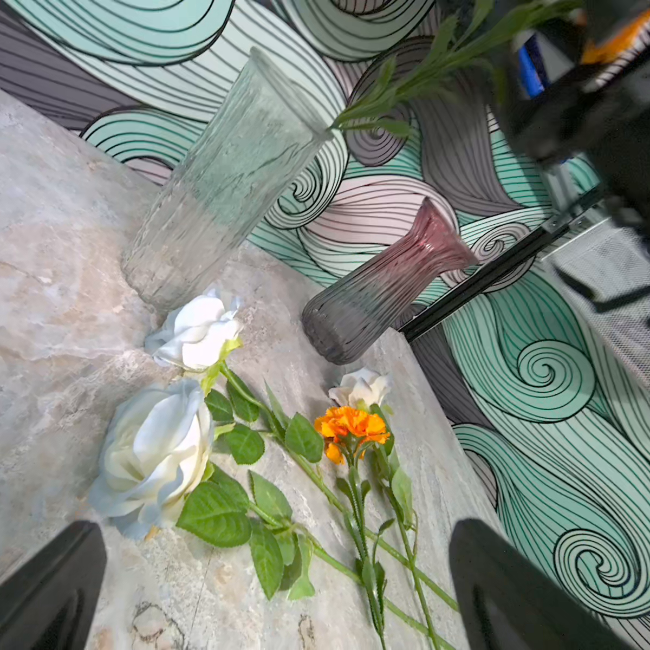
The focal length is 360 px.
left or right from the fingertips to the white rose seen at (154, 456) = left
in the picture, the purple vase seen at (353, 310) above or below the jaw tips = above
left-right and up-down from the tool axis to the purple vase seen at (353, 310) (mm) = right: 102, down: 105
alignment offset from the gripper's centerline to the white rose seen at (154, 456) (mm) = left: 65, down: 56
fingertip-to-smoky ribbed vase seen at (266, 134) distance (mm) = 237
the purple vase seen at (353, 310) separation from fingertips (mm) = 405
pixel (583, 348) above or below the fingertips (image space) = above
